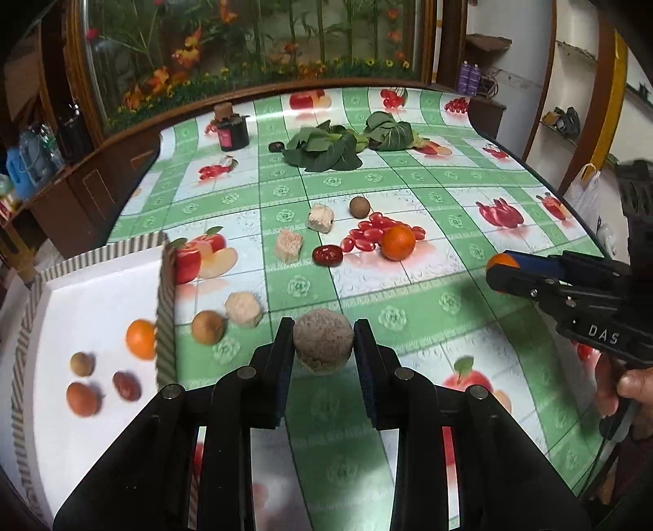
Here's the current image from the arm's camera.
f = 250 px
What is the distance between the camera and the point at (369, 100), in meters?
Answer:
Approximately 0.478 m.
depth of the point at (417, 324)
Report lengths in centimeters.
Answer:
Around 19.2 cm.
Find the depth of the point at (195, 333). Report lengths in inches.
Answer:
6.7 in.
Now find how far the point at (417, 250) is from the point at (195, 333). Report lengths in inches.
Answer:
Straight line: 8.5 in.
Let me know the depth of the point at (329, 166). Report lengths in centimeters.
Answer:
About 34.3 cm from the camera.
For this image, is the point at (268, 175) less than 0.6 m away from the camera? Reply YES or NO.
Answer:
YES
